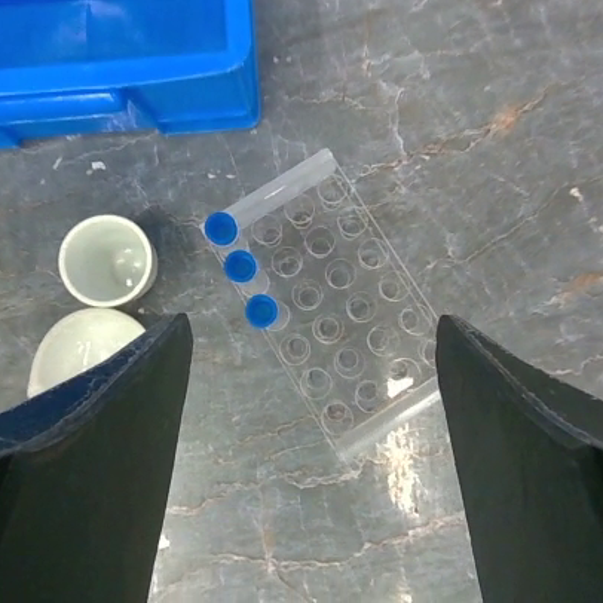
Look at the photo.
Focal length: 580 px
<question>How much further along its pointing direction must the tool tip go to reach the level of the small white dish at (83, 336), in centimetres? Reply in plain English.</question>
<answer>Along where the gripper points, the separation between its tips and the small white dish at (83, 336) is 7.5 centimetres.</answer>
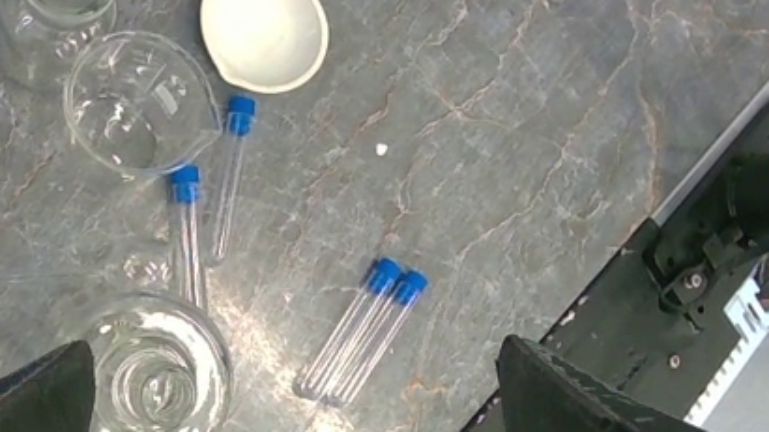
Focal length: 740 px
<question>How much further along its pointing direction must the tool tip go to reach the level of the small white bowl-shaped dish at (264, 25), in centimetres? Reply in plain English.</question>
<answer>Along where the gripper points, the separation between its tips and the small white bowl-shaped dish at (264, 25) is 24.0 centimetres.</answer>
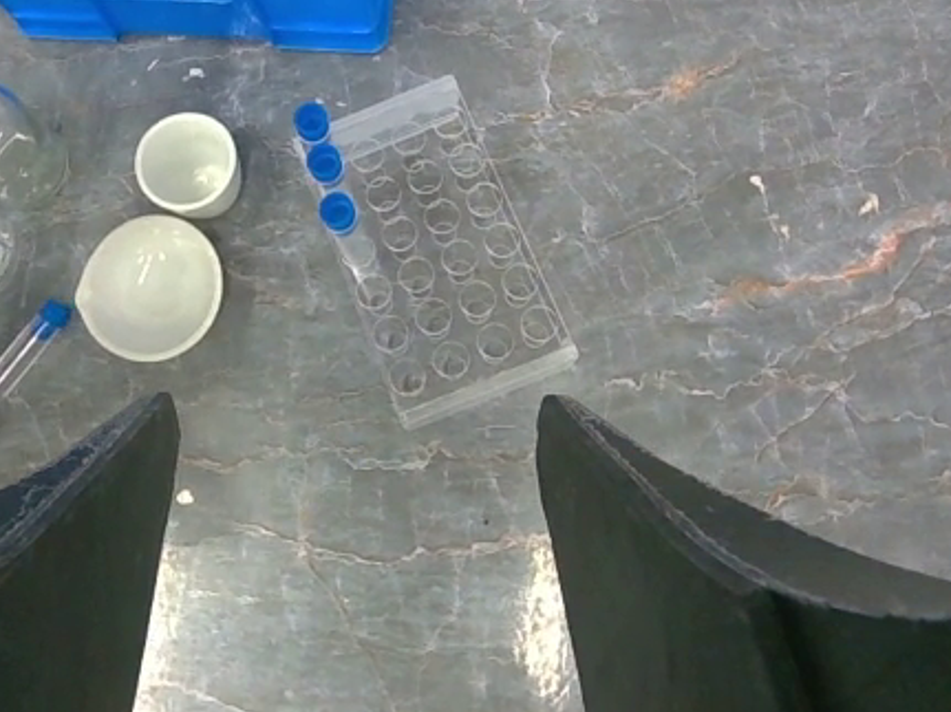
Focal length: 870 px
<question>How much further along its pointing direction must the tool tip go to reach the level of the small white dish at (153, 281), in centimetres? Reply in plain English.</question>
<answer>Along where the gripper points, the separation between its tips and the small white dish at (153, 281) is 17.4 centimetres.</answer>
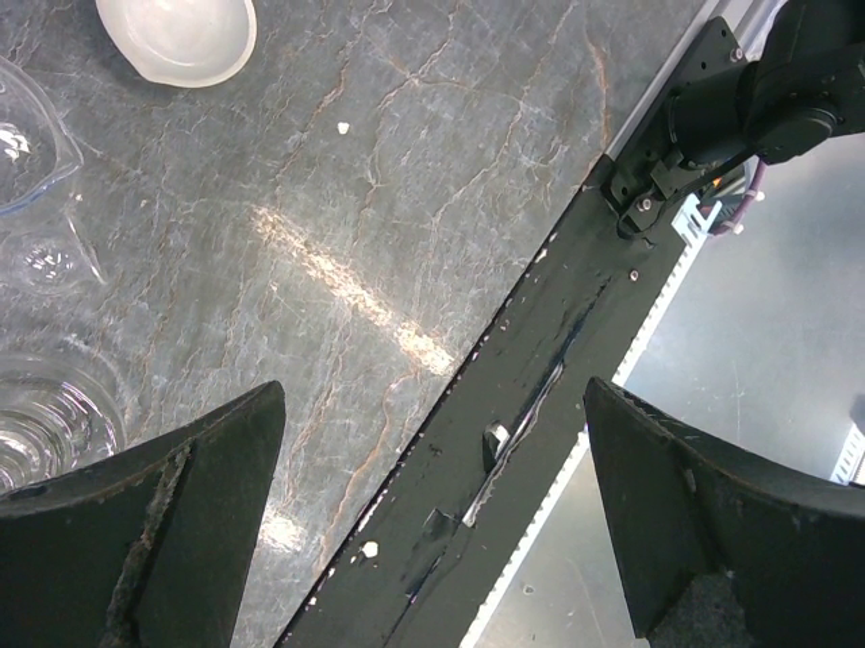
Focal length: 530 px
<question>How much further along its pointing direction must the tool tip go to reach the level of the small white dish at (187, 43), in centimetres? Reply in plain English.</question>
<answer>Along where the gripper points, the separation between its tips and the small white dish at (187, 43) is 17.9 centimetres.</answer>
